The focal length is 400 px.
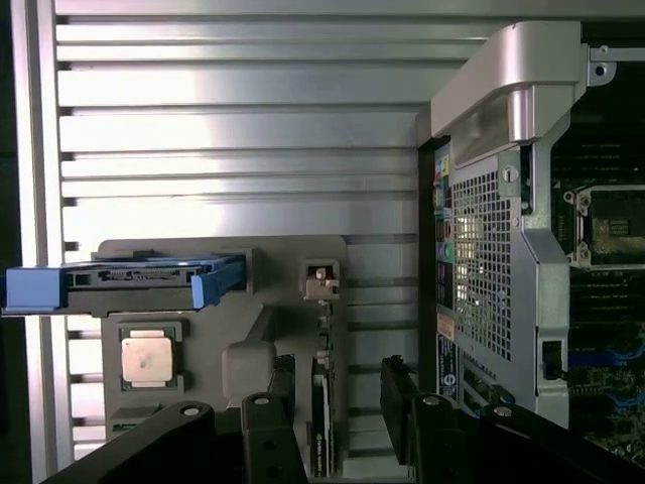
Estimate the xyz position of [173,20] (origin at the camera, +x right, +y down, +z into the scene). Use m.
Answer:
(-0.133, -0.203, 0.353)

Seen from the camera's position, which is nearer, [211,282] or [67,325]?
[211,282]

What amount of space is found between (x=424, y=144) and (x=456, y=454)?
0.945 feet

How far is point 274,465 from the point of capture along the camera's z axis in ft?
0.251

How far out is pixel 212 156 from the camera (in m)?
0.357

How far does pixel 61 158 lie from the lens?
35.4 cm

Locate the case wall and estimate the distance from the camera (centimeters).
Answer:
(493, 252), 24.4 centimeters

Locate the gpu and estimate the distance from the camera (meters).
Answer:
(323, 424), 0.284 meters

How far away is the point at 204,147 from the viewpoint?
35.7 centimetres

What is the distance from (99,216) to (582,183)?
1.419ft

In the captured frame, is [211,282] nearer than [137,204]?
Yes

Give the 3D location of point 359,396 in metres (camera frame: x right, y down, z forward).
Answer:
(0.035, 0.139, 0.367)

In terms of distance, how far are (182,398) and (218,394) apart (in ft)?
0.104

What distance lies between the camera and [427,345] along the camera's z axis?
0.352 meters

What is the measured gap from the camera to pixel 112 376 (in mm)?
347

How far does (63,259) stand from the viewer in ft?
1.172

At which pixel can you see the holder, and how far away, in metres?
(271, 303), 0.357 metres

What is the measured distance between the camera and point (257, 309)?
0.356m

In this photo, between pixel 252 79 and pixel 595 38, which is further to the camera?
pixel 252 79

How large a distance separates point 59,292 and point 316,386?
0.174 metres
